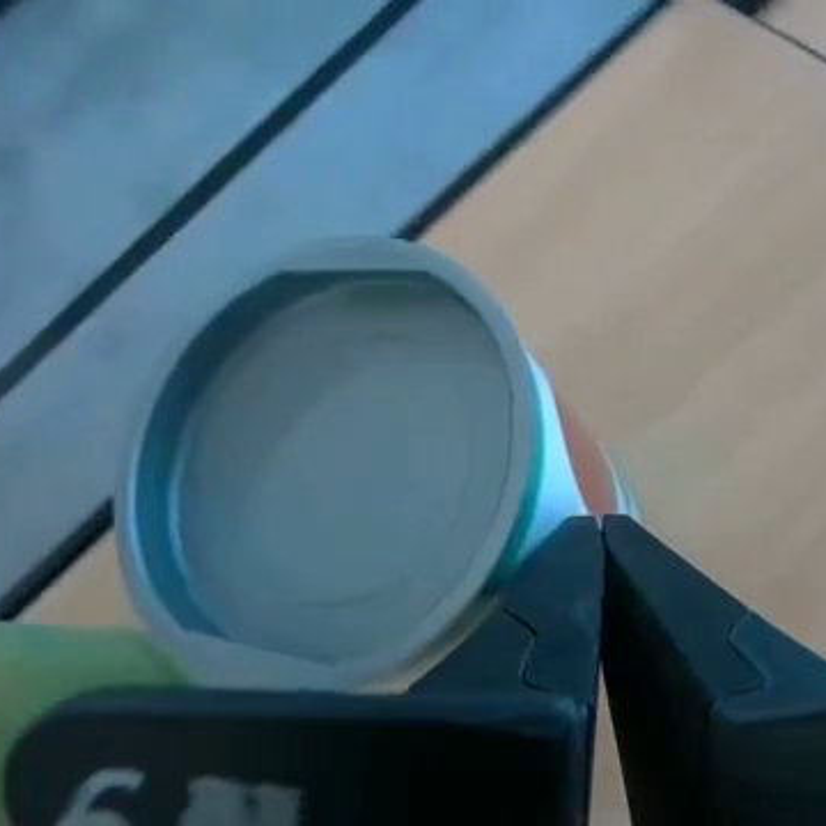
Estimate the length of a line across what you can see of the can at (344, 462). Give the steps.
Real size ≈ 6.7 cm
Endpoints: (133, 605), (519, 345)
Size in the image = √((519 − 133)² + (605 − 345)²) = 465 px
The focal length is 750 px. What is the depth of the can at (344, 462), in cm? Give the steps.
Depth = focal length × real size / size in the image = 750 × 6.7 / 465 = 10.8 cm
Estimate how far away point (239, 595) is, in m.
0.109
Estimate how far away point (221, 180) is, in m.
1.579
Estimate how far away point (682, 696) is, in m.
0.065
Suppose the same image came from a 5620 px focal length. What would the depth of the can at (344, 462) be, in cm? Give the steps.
Depth = focal length × real size / size in the image = 5620 × 6.7 / 465 = 81.0 cm
